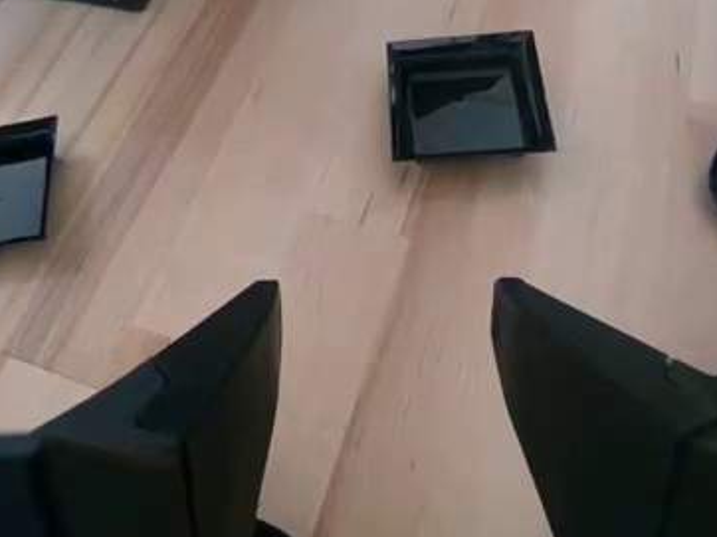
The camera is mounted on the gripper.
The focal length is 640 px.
the square plate at pixel 468,86 grip opening (m) = 0.063
the square plate at pixel 468,86 depth (from camera) (m) = 0.276
